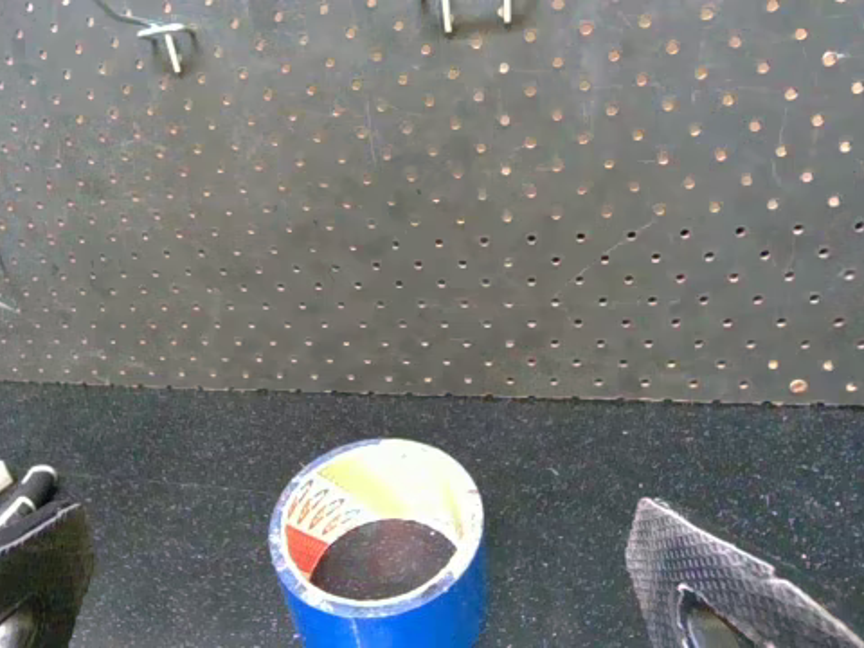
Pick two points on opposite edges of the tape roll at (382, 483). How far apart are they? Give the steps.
Physical size ≈ 8.2 cm
Edge pixels: (270, 543), (481, 543)
Apparent size = 481 − 270 = 211 px
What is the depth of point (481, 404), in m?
0.376
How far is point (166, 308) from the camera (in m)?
0.415
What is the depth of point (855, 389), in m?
0.319
